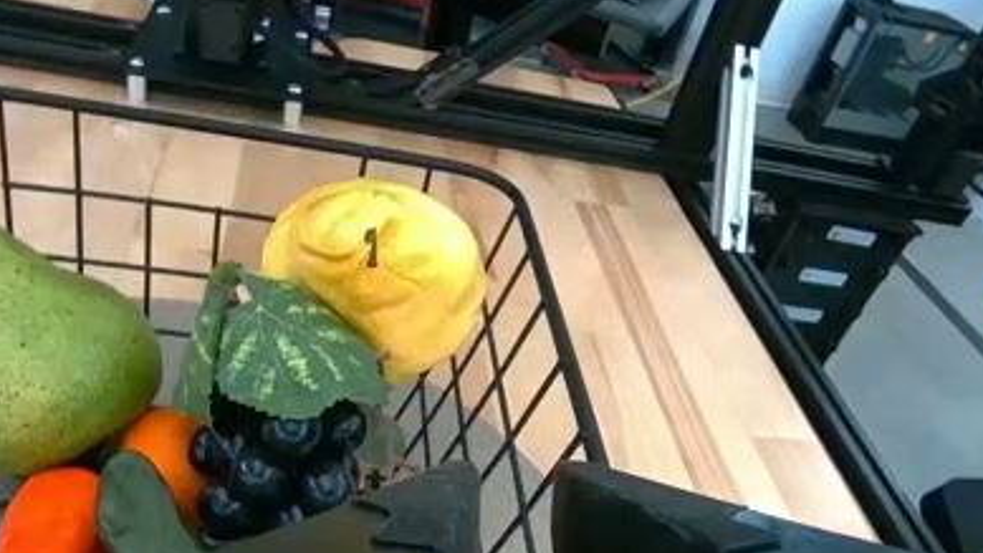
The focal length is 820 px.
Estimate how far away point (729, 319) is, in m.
0.53
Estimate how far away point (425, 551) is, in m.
0.06
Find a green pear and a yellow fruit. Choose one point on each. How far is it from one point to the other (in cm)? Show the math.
Green pear: at (46, 357), depth ≈ 24.9 cm
Yellow fruit: at (367, 241), depth ≈ 26.2 cm
Difference in the image plane ≈ 10.4 cm
Depth difference = 26.2 - 24.9 = 1.3 cm
Total distance = √(difference in the image plane² + depth difference²) = √(10.4² + 1.3²) = 10.5 cm
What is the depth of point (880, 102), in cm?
331.2
